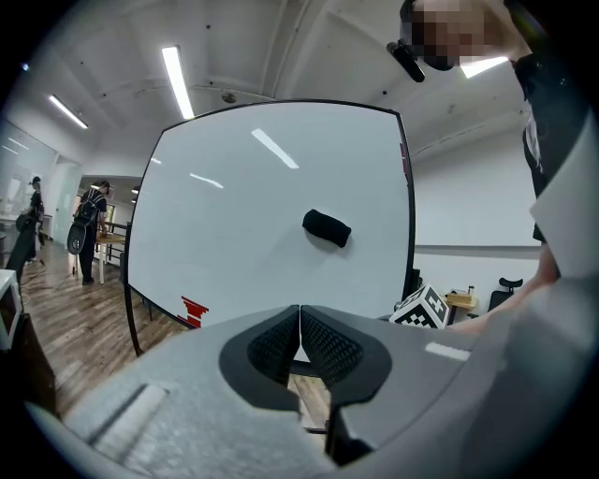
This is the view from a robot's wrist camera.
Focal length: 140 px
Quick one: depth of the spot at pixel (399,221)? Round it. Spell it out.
Thirty-five centimetres.

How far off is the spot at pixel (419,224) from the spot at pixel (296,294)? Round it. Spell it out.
Three hundred six centimetres.

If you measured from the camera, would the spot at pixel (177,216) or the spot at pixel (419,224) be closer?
The spot at pixel (177,216).

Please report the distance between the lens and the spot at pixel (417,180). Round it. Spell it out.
Two hundred thirty-five centimetres.

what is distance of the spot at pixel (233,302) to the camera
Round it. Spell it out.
Thirty-eight centimetres.

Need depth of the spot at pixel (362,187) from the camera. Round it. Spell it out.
Thirty-seven centimetres.

